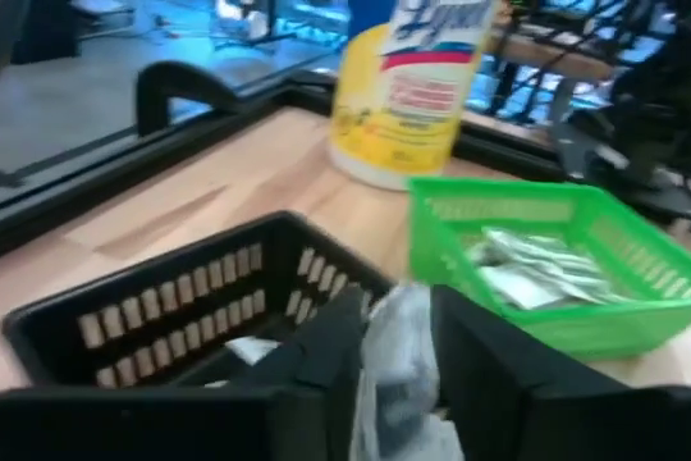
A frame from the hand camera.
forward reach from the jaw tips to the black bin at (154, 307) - 0.043 m
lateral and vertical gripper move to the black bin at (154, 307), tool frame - Left: 0.090 m and down: 0.026 m
